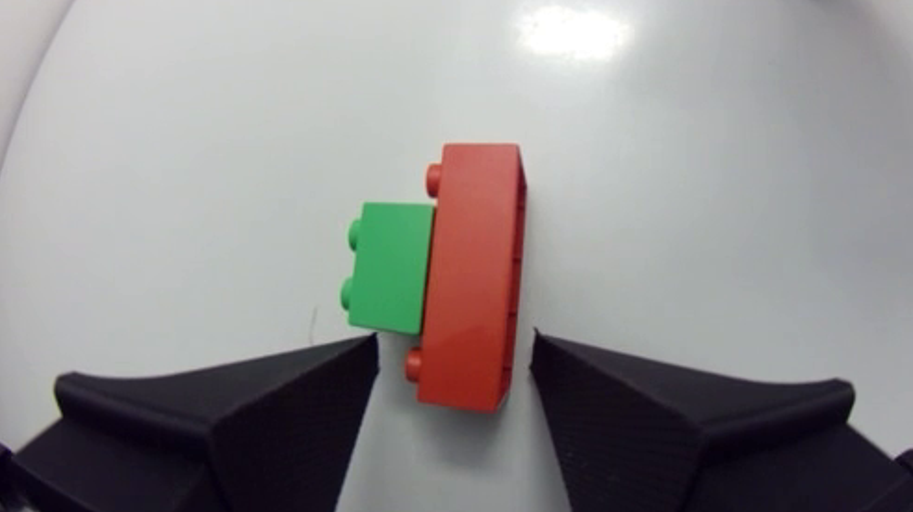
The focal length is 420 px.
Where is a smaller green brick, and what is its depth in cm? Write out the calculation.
Pixel: (383, 294)
Endpoints: (379, 328), (392, 204)
Size in pixels = √((392 - 379)² + (328 - 204)²) = 125 px
Real size ≈ 3.0 cm
Depth = focal length · real size / size in pixels = 420 · 3.0 / 125 = 10.1 cm
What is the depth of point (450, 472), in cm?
11.7
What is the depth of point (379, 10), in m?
0.16
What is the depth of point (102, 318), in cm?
17.1
